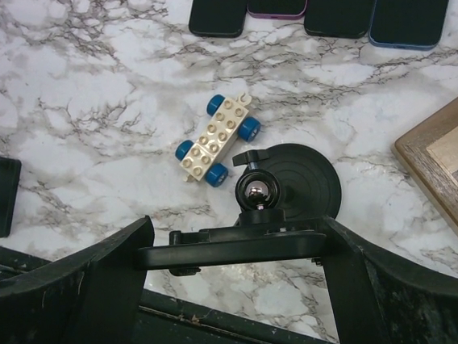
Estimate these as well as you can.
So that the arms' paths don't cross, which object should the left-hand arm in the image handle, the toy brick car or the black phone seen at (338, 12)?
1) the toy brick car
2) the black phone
1

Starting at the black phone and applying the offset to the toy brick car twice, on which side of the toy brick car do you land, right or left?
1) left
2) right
1

